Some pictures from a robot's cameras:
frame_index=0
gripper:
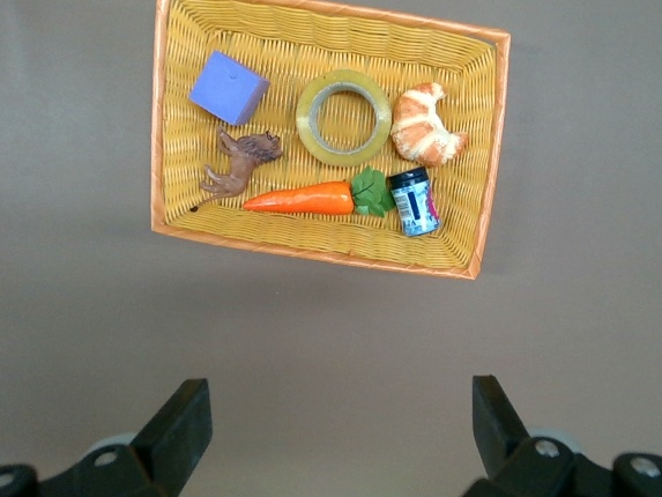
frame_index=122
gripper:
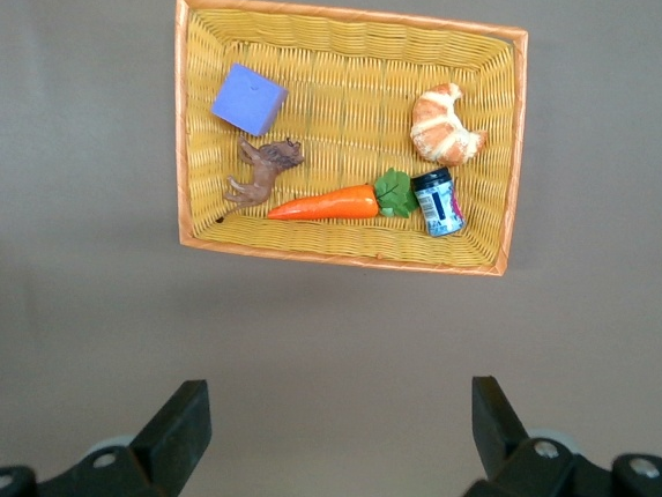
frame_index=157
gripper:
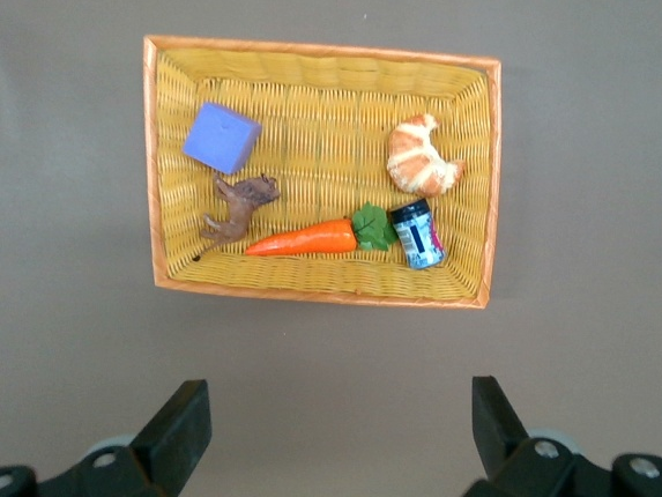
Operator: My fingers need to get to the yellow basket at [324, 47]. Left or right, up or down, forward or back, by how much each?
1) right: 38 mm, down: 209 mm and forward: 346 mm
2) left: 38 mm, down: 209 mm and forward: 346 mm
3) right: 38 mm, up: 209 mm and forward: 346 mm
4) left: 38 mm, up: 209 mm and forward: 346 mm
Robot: 4
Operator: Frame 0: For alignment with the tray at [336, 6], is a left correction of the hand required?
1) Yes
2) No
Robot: 1
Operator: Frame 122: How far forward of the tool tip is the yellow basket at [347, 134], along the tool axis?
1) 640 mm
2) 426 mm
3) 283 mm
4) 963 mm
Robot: 2
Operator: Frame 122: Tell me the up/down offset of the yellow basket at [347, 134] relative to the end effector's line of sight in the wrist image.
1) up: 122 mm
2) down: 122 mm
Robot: 1
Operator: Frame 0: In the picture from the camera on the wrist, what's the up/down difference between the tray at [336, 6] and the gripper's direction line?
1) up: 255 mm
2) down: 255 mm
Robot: 1
